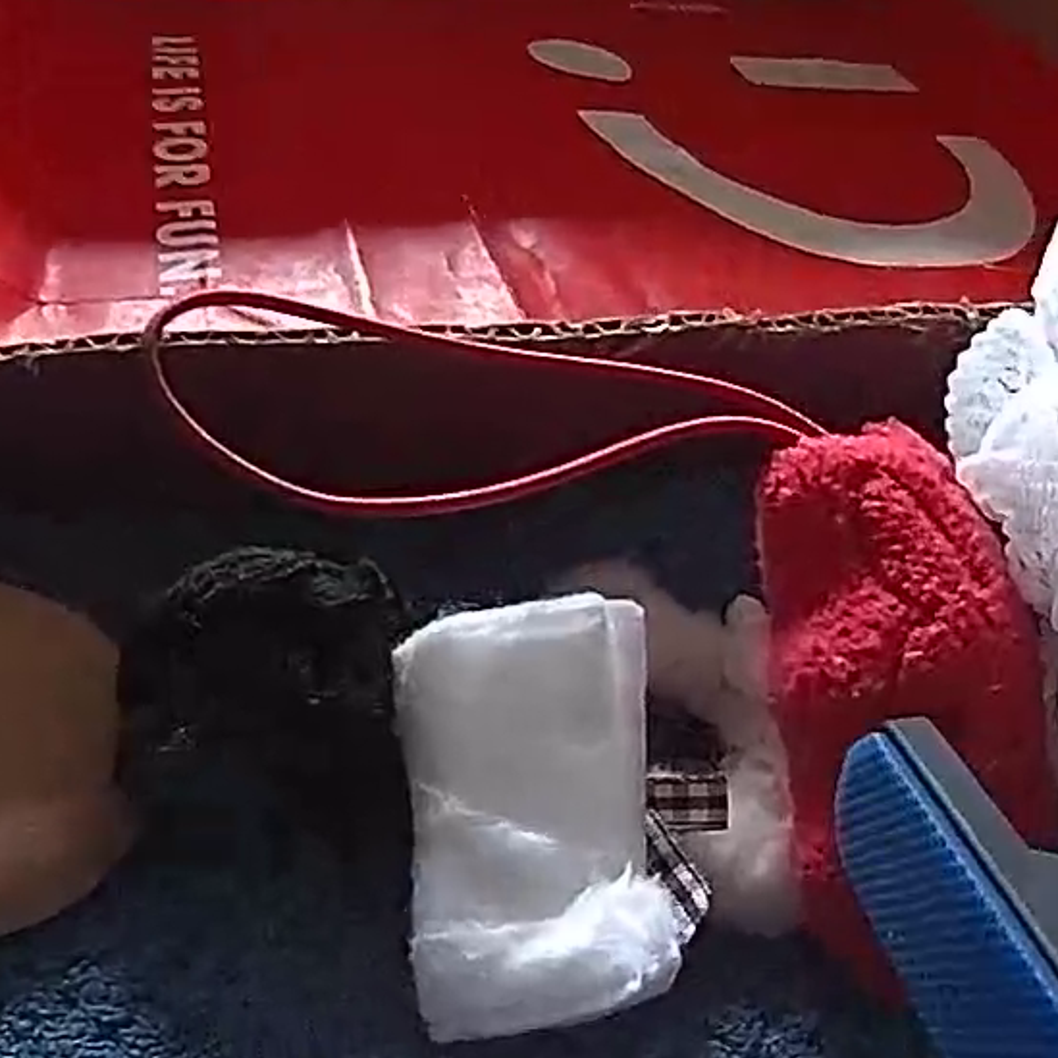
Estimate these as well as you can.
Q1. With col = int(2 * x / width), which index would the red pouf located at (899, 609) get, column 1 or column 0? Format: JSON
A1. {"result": "column 1"}

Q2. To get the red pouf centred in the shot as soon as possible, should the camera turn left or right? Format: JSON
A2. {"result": "right"}

